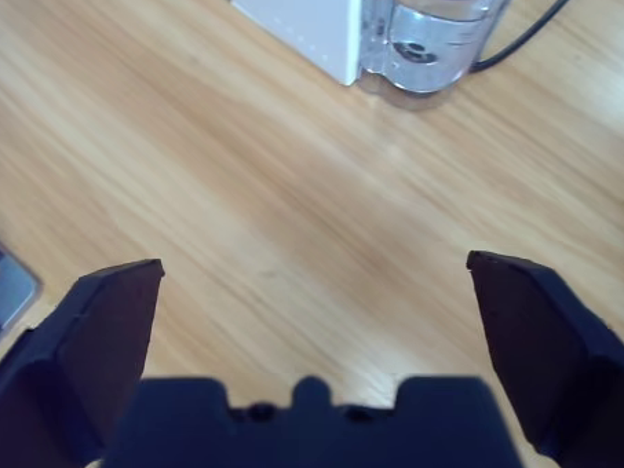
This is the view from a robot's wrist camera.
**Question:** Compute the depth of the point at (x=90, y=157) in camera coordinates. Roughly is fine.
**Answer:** Looks like 34 centimeters.

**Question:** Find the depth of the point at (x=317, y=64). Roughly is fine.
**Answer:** Its depth is about 34 centimeters.

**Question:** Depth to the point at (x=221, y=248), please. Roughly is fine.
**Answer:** I'd estimate 31 centimeters.

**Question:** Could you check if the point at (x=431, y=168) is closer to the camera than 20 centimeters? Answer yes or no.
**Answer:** no

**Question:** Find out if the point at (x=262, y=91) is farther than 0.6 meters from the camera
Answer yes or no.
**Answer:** no

